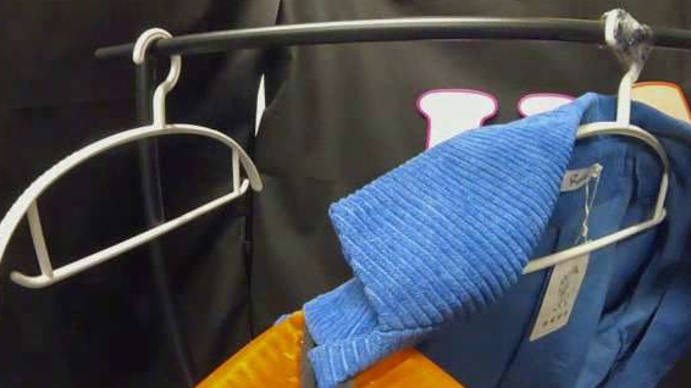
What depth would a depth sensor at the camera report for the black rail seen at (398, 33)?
0.238 meters

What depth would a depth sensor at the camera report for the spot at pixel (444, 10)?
0.694 meters

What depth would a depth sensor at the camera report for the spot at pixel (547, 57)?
0.624 meters

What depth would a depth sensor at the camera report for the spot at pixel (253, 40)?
0.255 meters

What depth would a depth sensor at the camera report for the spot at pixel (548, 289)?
0.248 meters

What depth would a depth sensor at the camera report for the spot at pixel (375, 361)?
0.107 meters

